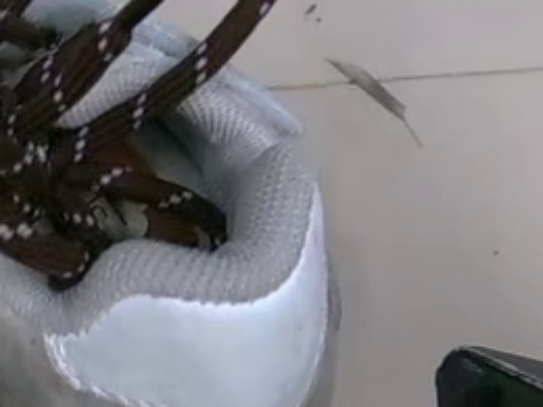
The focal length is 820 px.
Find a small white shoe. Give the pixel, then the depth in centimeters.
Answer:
(86, 314), 9.7 centimeters

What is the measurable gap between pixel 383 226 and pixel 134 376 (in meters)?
0.10

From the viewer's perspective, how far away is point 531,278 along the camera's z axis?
0.18 metres

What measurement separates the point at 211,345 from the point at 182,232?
21 mm

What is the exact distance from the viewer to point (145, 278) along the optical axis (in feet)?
0.32

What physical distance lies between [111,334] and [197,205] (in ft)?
0.09

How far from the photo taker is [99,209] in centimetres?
11.3

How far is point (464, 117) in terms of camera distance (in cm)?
21.5

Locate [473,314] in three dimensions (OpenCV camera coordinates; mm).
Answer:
(40, 23, 171)

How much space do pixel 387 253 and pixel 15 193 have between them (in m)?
0.09

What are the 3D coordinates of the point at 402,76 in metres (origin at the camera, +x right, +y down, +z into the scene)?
(0.032, -0.032, 0.223)

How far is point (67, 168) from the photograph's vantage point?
11.1cm

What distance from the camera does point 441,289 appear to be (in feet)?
0.57

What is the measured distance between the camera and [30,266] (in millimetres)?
105

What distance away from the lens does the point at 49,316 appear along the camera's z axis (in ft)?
0.33
